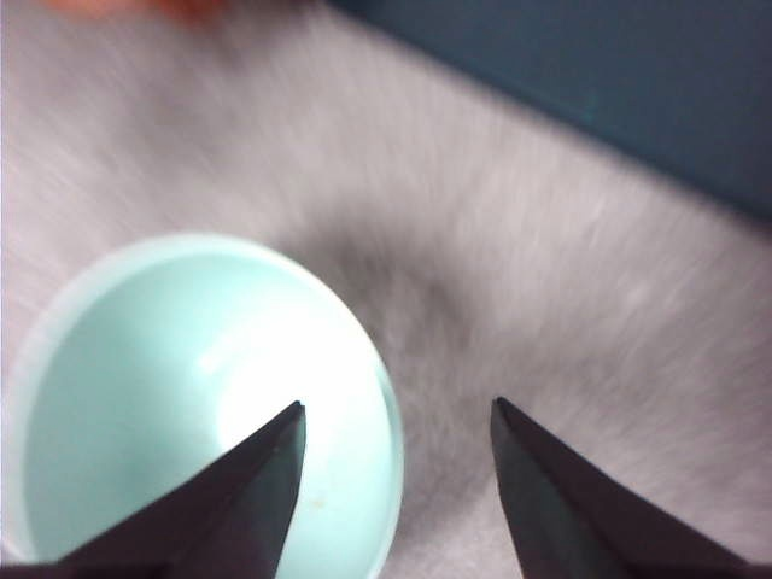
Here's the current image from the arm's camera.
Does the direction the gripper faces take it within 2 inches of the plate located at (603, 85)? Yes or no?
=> No.
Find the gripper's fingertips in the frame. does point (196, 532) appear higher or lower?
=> Lower.
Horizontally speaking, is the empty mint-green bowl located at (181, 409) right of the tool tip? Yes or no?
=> No.
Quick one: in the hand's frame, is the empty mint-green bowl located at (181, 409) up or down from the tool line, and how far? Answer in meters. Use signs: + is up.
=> -0.046
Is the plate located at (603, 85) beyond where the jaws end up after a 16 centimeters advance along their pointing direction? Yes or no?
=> No.
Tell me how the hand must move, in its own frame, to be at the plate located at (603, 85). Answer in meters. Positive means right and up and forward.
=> (0.071, 0.069, 0.096)
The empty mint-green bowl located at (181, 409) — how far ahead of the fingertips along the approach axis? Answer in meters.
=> 0.073
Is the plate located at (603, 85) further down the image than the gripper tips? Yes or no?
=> No.
